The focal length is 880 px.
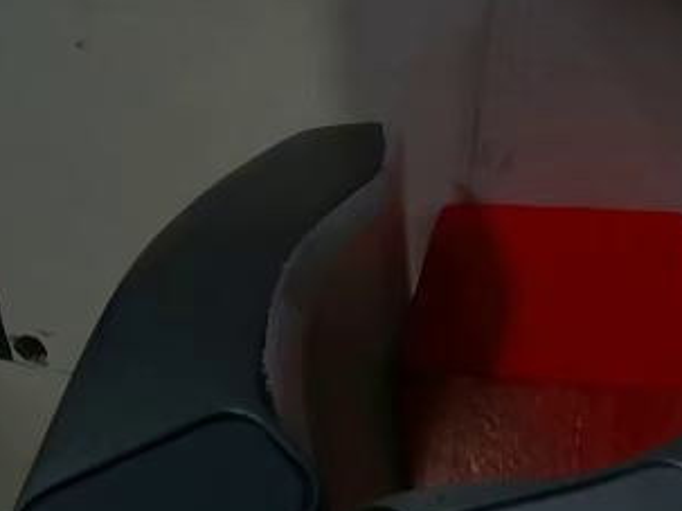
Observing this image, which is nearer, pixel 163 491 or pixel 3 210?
pixel 163 491

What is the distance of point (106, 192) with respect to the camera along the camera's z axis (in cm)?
16.4

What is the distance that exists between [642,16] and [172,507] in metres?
0.092

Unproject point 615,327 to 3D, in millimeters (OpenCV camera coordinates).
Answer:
(36, 10, 115)

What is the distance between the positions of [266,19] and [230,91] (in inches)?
0.58

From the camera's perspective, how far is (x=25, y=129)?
6.30 inches

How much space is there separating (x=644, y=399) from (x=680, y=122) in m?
0.045

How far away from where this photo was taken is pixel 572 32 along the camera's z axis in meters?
0.124

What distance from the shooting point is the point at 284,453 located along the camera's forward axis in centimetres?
7.1

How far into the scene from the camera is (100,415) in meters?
0.077

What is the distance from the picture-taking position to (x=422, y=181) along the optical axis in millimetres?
146

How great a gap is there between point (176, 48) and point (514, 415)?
0.079 meters

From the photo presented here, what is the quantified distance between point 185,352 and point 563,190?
0.261 ft

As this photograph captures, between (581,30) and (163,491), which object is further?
(581,30)

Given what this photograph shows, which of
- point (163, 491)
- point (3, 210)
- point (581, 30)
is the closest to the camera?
point (163, 491)

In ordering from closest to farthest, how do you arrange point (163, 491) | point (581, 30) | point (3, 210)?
1. point (163, 491)
2. point (581, 30)
3. point (3, 210)

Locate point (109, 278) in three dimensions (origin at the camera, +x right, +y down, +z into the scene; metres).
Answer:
(-0.045, 0.004, 0.177)

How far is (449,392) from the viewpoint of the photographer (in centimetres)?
11.2

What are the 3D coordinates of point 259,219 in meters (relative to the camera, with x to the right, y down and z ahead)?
(-0.009, -0.004, 0.095)

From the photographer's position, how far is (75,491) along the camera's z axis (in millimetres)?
71

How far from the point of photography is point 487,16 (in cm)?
12.6
